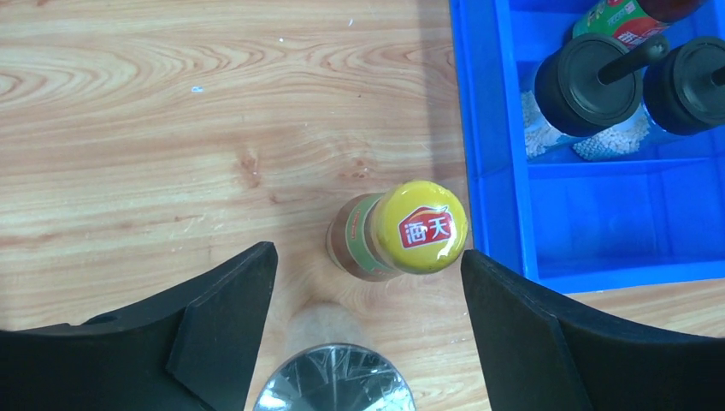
Would you say the yellow cap is wider than 6.5 centimetres?
No.

